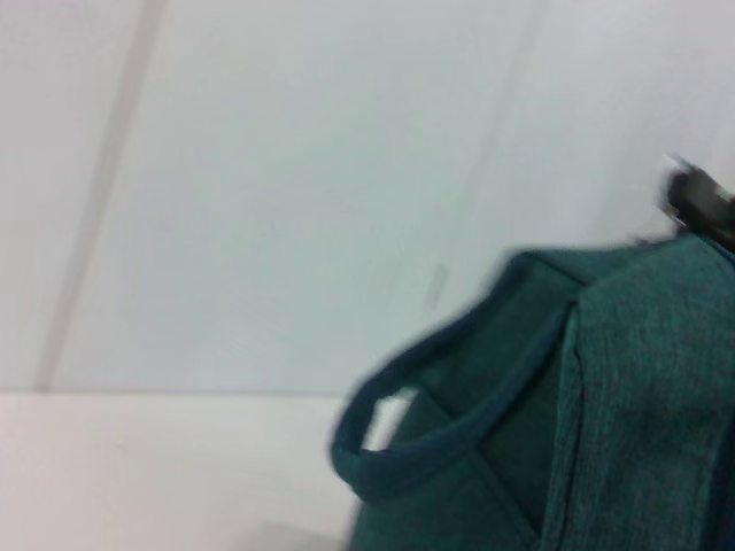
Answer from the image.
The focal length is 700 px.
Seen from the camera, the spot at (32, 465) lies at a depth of thirty-five centimetres.
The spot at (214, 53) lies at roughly forty-three centimetres from the camera.
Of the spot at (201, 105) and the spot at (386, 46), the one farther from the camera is the spot at (386, 46).
